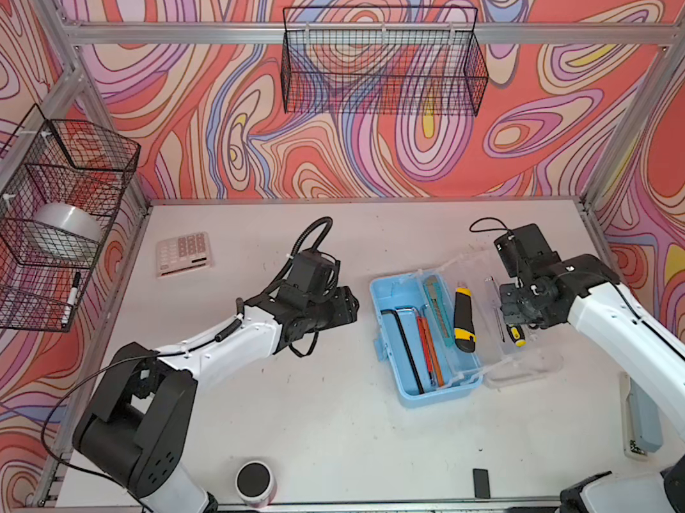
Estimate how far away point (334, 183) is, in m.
1.245
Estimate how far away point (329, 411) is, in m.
0.900
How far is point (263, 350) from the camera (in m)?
0.626
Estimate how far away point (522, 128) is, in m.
1.132
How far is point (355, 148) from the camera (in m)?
1.166
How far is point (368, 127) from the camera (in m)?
1.123
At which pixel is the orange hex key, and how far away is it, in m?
(436, 364), 0.934 m
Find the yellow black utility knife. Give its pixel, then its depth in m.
(465, 340), 0.881 m
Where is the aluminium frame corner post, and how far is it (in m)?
(636, 129), 1.089 m
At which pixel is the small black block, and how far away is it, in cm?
(481, 485), 79.5 cm
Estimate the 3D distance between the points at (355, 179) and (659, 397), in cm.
90.4
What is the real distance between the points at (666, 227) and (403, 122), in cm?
60.7
